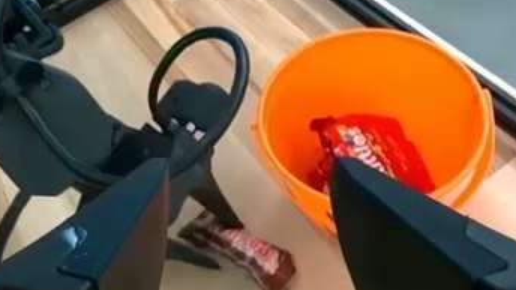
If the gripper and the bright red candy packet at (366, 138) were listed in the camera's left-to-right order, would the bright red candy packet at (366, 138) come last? Yes.
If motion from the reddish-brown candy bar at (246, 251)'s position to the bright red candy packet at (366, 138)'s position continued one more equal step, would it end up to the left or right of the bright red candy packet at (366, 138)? Right.
